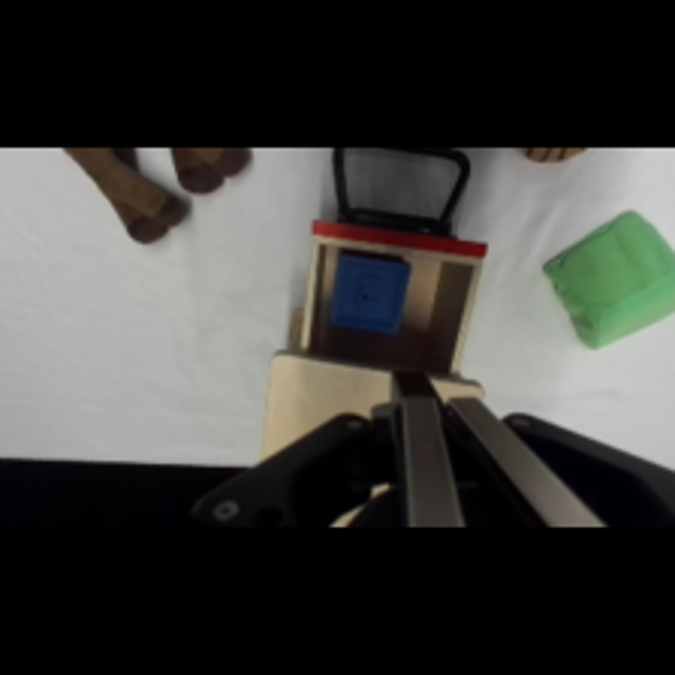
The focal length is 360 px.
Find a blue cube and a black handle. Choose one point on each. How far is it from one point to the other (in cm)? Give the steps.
Blue cube: pixel (369, 293), depth ~ 28.4 cm
Black handle: pixel (357, 215), depth ~ 27.7 cm
Difference in the image plane ~ 6.0 cm
Depth difference = 28.4 - 27.7 = 0.7 cm
Straight-line distance = sqrt(difference in the image plane**2 + depth difference**2) = sqrt(6.0**2 + 0.7**2) = 6.0 cm
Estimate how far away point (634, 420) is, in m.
0.388
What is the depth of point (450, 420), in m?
0.114
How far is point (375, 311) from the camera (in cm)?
29.0
